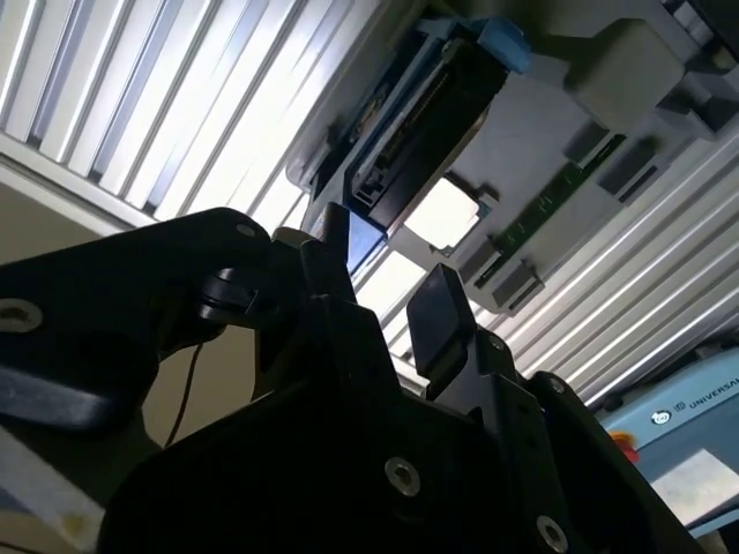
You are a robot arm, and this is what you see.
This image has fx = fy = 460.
Q1. I wonder if the point at (570, 278) is further away from the camera than the point at (454, 298).
A1. yes

Q2. Checking: how far is the point at (570, 278) from the point at (575, 277) in mm?
A2. 4 mm

Q3. What's nearer the camera in this picture, the point at (575, 277) or the point at (722, 60)?
A3. the point at (722, 60)

Q4. Say whether the point at (326, 49) sits closer to the lens than the point at (464, 388) does.
A4. no

Q5. What's the length of the vector from the point at (454, 298) to the point at (722, 60) in mm?
A5. 265 mm

Q6. Distance of the point at (211, 299) from the lens in mm?
A6. 98 mm

